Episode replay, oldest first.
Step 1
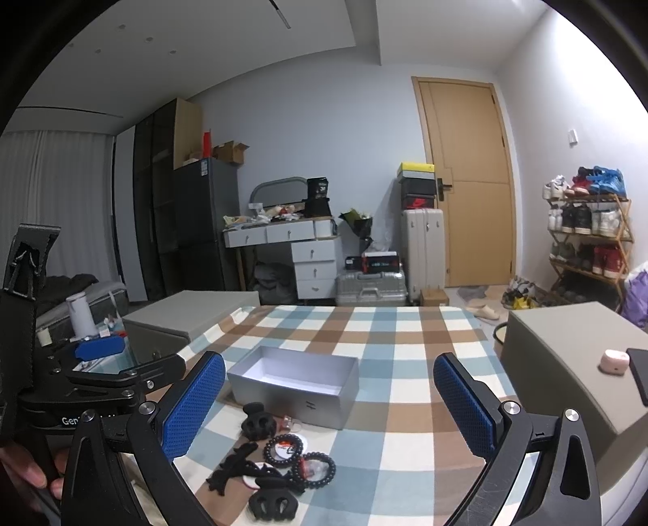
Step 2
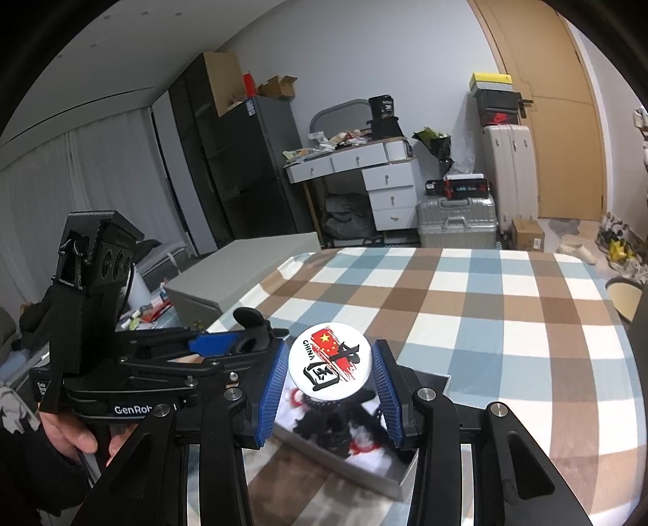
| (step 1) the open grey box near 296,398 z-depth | 305 millimetres |
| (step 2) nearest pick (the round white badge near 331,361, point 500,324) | the round white badge near 331,361 |
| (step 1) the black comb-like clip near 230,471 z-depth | 212 millimetres |
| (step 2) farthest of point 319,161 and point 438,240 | point 319,161 |
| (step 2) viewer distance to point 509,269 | 366 millimetres |
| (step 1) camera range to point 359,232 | 2048 millimetres |
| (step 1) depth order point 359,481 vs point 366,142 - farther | point 366,142 |
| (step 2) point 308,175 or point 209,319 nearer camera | point 209,319 |
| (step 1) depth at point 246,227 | 1959 millimetres |
